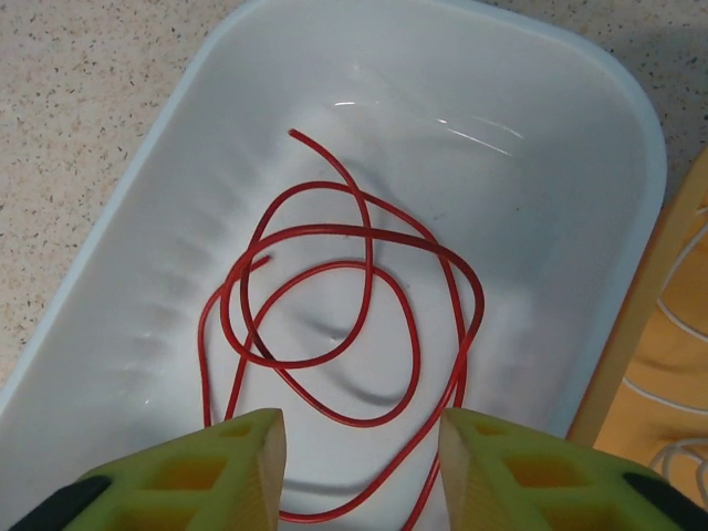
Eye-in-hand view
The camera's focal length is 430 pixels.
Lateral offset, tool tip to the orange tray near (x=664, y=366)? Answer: right by 0.116 metres
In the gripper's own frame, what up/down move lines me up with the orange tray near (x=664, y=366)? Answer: down by 0.033 metres
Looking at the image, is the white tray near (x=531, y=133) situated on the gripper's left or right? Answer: right
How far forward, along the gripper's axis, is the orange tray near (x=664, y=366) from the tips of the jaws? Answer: 0.063 metres
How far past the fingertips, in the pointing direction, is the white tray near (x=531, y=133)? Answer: 0.110 metres
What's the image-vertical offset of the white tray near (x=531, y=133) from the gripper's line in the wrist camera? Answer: up by 0.045 metres
